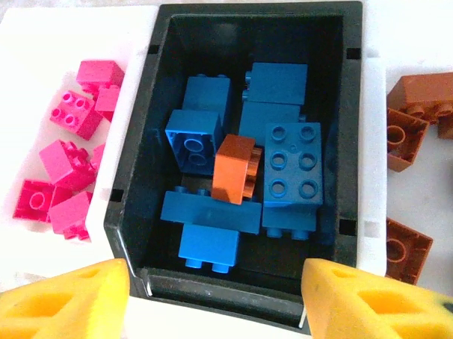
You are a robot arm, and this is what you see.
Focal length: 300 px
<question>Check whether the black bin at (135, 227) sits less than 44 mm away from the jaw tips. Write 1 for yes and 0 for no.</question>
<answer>0</answer>
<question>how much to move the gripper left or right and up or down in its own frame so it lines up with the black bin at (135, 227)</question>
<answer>43 mm to the left, then 30 mm down</answer>
